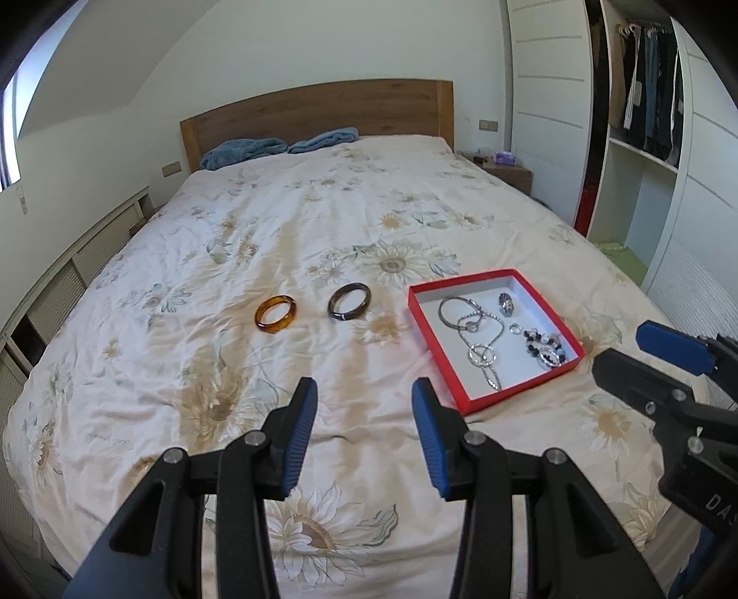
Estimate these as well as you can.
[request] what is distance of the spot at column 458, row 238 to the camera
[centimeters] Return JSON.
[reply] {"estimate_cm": 59.7}
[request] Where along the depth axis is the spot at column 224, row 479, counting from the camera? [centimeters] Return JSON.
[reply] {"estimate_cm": 5.8}
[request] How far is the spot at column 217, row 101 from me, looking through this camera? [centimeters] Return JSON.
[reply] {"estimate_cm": 131.5}
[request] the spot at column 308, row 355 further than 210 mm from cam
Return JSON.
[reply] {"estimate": true}
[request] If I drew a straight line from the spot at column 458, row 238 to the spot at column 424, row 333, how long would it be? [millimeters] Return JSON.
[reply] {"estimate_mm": 317}
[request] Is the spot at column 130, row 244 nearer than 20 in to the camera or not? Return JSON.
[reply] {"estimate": false}
